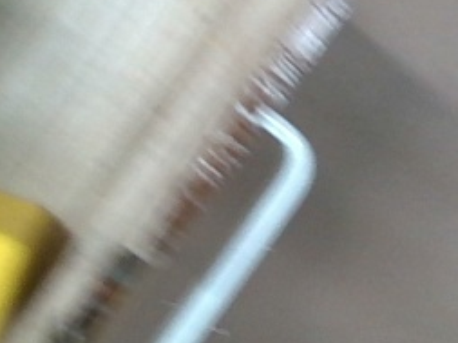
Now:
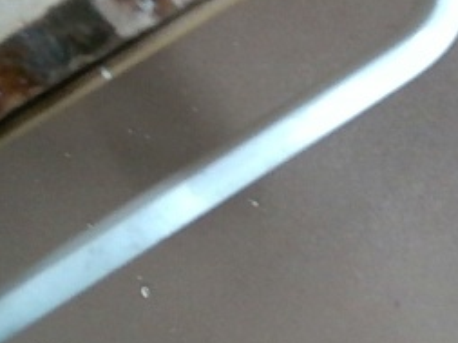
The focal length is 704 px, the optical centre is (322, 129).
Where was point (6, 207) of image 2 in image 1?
[118, 313]
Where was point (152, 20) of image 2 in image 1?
[167, 254]
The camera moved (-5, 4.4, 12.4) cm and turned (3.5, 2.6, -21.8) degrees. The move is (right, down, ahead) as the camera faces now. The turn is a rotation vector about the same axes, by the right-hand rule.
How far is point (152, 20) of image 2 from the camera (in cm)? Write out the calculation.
Same point in image 1: (167, 254)
Lens distortion: small
Without the rotation = (167, 254) rotated by (-3.5, -2.6, 21.8) degrees = (88, 225)
Disparity in y = 225 - 20 = 205 px
Pixels from centre = 225 - 129 = 96 px
Depth = (focal length * move down - pixels from centre * move ahead) / disparity = (704 * 4.4 - 96 * 12.4) / 205 = (3097.6 - 1190.4) / 205 = 1907.2 / 205 = 9.3 cm
